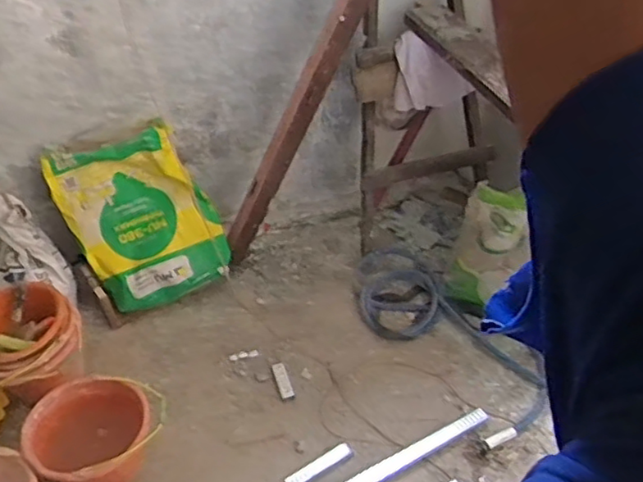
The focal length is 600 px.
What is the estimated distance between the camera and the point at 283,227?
7.287ft

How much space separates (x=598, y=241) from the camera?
212 mm

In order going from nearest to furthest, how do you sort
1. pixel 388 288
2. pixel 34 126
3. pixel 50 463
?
pixel 50 463, pixel 34 126, pixel 388 288

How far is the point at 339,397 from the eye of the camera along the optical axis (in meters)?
1.682

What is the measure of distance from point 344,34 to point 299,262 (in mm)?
768

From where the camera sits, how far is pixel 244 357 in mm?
1778

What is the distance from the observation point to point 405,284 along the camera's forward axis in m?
1.915

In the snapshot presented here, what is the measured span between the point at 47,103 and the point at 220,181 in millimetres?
599

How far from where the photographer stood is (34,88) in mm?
1652

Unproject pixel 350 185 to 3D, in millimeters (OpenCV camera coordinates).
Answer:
(104, -197, 2151)

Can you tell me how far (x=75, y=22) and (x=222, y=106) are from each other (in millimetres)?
485

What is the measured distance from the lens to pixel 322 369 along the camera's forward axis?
175.0 cm

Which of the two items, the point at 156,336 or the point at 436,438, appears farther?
the point at 156,336

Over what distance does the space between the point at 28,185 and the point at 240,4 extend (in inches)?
33.36

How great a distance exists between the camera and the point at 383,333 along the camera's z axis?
5.951ft

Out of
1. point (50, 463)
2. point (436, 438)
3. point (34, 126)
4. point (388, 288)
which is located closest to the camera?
point (50, 463)

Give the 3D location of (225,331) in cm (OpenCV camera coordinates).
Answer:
(-29.5, 27.8, 185.1)

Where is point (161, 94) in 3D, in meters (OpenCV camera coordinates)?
(-0.459, -0.422, 1.740)

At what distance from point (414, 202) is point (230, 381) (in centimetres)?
94.2

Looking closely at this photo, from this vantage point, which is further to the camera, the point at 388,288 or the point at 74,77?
the point at 388,288

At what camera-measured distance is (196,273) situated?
1.852 metres

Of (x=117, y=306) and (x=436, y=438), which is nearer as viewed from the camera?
(x=436, y=438)

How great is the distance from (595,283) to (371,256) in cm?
177.2
